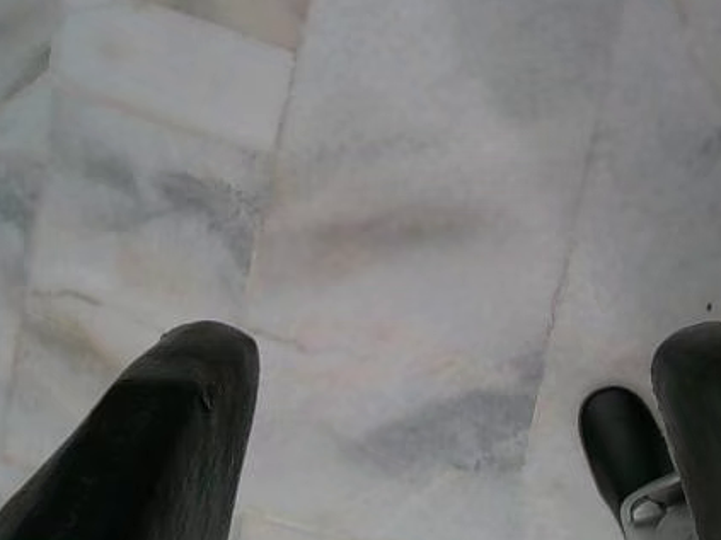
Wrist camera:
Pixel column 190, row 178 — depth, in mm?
I'd say 783mm.
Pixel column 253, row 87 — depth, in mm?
I'd say 772mm.
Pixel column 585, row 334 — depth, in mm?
I'd say 646mm.
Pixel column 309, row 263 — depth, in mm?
I'd say 732mm.
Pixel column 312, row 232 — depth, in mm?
I'd say 734mm.
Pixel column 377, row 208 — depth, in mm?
I'd say 717mm.
